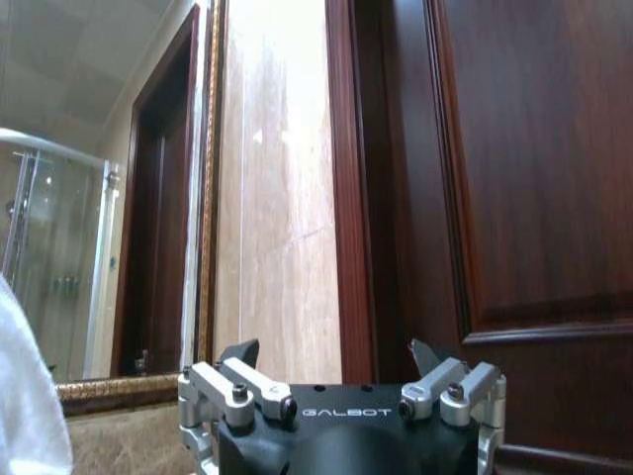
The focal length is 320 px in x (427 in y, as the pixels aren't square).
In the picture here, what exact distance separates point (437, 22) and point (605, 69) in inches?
12.25

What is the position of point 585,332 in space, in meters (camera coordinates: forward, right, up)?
(0.445, 0.371, -0.096)

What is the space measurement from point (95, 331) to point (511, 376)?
2083mm

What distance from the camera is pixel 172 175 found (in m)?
1.569

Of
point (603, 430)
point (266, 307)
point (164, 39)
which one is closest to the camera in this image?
point (603, 430)

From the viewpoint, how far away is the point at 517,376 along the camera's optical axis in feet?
1.619

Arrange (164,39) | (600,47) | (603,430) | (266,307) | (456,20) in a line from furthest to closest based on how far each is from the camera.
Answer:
1. (164,39)
2. (266,307)
3. (456,20)
4. (600,47)
5. (603,430)

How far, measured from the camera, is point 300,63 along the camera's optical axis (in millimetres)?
835

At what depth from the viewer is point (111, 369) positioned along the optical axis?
1500mm

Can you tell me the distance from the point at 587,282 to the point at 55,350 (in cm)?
242.2

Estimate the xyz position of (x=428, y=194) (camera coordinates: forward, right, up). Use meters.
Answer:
(0.638, 0.215, 0.070)

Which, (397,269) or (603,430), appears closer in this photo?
(603,430)

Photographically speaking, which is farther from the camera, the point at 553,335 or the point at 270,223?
the point at 270,223

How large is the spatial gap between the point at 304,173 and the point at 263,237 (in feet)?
0.595

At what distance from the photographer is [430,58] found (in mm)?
672

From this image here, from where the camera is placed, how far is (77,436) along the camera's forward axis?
1.902ft

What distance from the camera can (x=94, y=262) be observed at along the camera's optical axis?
1.873m

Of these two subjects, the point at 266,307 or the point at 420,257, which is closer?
the point at 420,257

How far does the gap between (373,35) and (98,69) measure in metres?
1.799

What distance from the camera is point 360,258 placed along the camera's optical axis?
60.1 cm

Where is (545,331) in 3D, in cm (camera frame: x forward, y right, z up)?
(47.6, 33.7, -10.1)

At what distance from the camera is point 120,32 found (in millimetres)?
1636

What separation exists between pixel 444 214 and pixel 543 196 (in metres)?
0.159
